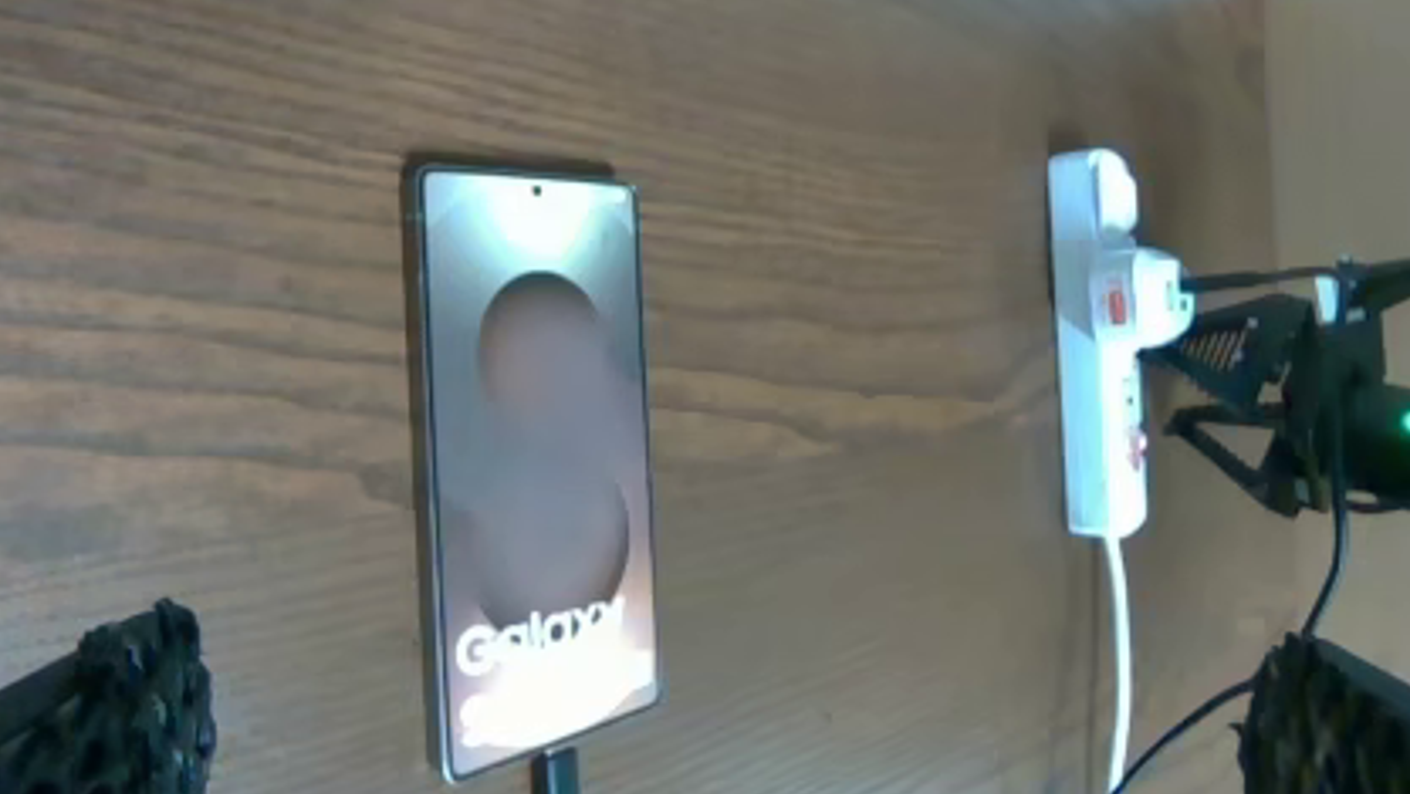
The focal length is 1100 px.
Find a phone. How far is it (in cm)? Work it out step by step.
Location: (525, 255)
Opposite edges: (519, 172), (547, 746)
Size in pixels = √((547 - 519)² + (746 - 172)²) = 575 px
Real size ≈ 16.0 cm
Depth = focal length × real size / size in pixels = 1100 × 16.0 / 575 = 30.6 cm
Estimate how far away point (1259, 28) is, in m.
0.922
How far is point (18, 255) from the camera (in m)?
0.223
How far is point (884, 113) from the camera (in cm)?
47.1
